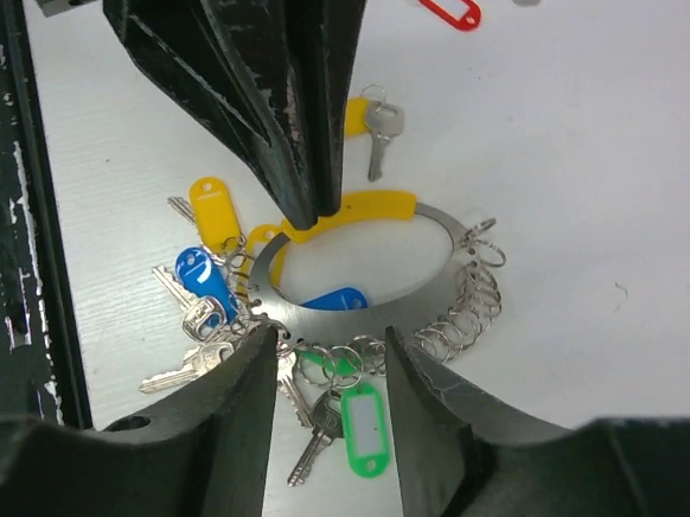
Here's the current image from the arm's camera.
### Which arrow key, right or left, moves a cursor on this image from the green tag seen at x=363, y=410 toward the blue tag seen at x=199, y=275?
left

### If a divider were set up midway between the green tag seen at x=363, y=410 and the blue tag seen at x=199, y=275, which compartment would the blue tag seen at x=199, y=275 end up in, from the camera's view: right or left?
left

